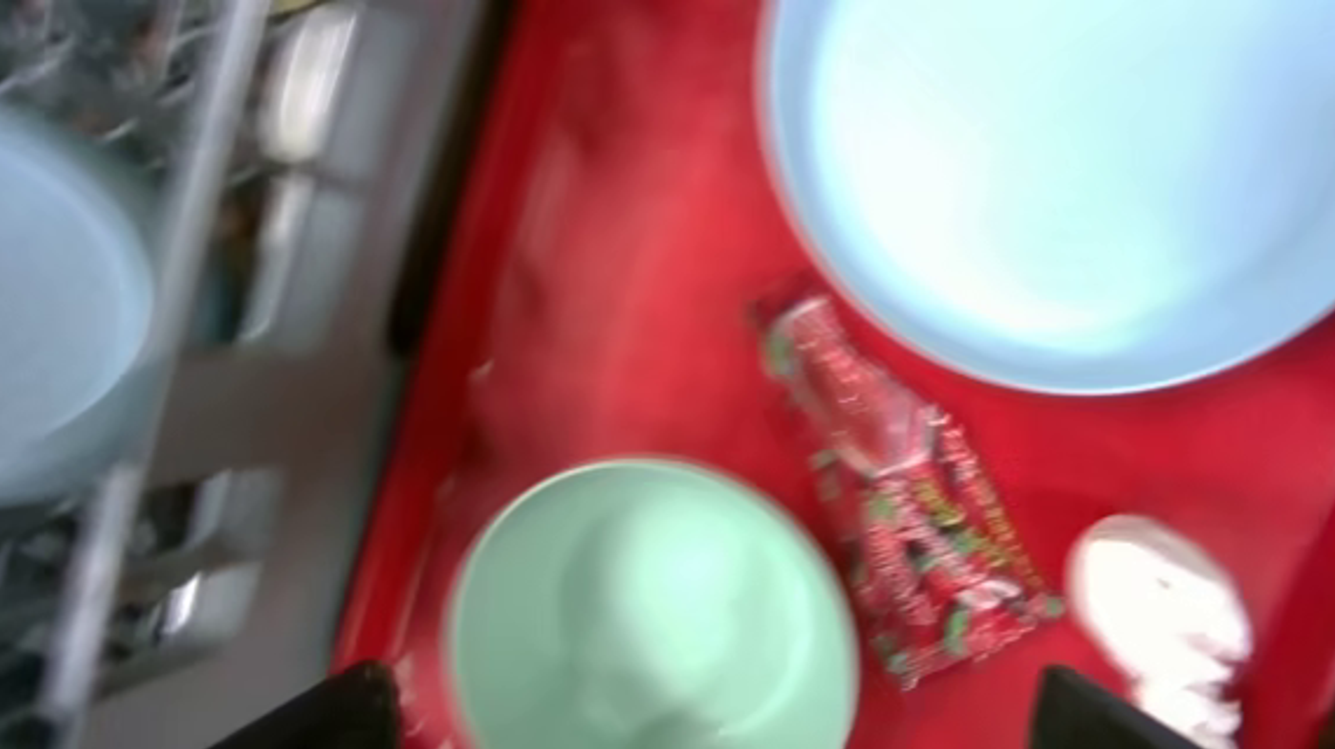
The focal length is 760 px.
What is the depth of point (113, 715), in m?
0.200
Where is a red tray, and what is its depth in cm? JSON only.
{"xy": [621, 244], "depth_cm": 25.9}
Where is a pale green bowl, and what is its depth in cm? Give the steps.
Pixel: (654, 665)
Edges: (446, 650), (856, 650)
Span in the image = 856 - 446 = 410 px
True span ≈ 12.9 cm
Depth = focal length · true span / span in the image = 760 · 12.9 / 410 = 23.9 cm
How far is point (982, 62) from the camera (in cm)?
23.3
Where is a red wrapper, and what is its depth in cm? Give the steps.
Pixel: (949, 593)
Edges: (785, 307), (985, 656)
Span in the image = √((985 - 785)² + (656 - 307)²) = 402 px
True span ≈ 13.1 cm
Depth = focal length · true span / span in the image = 760 · 13.1 / 402 = 24.8 cm
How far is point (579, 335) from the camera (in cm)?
26.3
